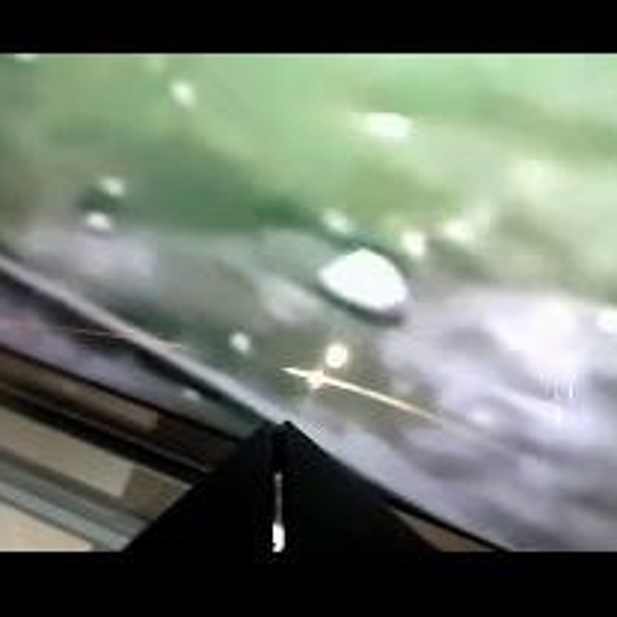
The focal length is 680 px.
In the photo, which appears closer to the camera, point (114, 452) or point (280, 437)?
point (280, 437)

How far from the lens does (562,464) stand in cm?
27.8

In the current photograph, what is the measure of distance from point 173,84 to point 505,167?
12.5cm

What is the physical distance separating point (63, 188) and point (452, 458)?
0.673 feet

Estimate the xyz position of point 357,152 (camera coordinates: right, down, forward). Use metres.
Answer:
(0.017, -0.056, 0.250)

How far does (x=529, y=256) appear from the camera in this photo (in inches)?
9.74

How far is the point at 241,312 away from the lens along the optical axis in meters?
0.293

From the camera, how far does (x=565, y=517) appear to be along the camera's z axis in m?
0.286

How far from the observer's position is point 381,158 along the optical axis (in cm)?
24.8

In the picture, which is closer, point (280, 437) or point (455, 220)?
point (280, 437)

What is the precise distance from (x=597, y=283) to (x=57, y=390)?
0.818ft

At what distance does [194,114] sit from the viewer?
0.861ft

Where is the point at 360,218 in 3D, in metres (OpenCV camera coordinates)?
(0.019, -0.034, 0.260)

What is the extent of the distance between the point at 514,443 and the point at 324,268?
10.4cm

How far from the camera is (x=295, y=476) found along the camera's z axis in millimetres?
127

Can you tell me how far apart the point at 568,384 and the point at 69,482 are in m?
0.246

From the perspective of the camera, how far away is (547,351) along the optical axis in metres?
0.261

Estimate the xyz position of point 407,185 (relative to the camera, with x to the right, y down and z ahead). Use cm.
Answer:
(3.5, -4.4, 25.0)

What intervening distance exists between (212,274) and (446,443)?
122 millimetres

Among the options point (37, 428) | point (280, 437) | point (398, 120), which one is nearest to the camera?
point (280, 437)

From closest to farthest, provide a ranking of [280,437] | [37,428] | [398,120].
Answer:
[280,437] → [398,120] → [37,428]

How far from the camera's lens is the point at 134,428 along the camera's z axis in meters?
0.328
